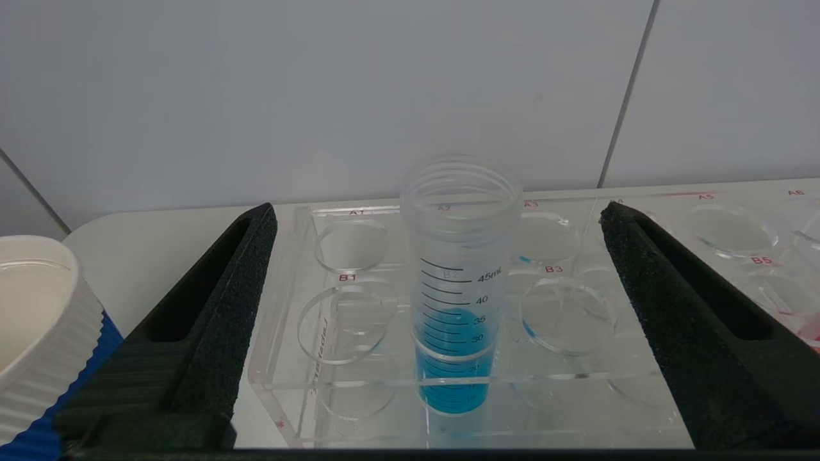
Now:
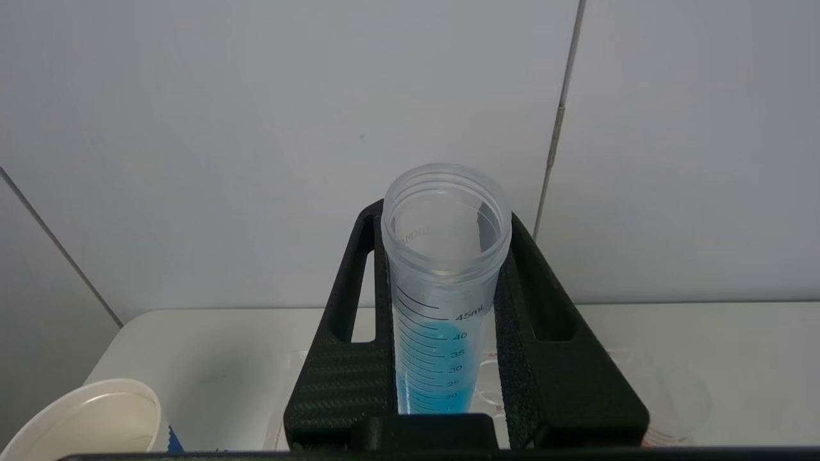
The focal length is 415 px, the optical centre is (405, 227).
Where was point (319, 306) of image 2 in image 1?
[324, 200]
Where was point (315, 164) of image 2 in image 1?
out of view
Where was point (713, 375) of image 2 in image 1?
out of view
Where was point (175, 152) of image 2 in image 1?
out of view
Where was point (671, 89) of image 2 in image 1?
out of view
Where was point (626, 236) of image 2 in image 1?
[763, 58]
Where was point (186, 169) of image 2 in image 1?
out of view
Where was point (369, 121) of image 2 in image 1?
out of view
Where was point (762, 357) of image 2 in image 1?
out of view
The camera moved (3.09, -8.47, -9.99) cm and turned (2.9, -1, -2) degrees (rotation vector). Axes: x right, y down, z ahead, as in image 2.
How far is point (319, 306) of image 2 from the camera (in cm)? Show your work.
Same point in image 1: (324, 200)
Lens distortion: small
Without the rotation = (324, 200) rotated by (-2.9, 1, 2) degrees = (332, 218)
Shift in y = 218 - 306 = -88 px
Pixels from centre = 218 - 227 = -9 px
Depth = (focal length * move down - pixels from centre * move ahead) / shift = (415 * (-8.47) - (-9) * (-9.99)) / (-88) = (-3515.05 - 89.91) / (-88) = -3604.96 / (-88) = 41.0 cm
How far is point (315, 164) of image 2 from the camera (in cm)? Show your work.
Same point in image 1: out of view, so can't triangulate
Depth: about 29.5 cm
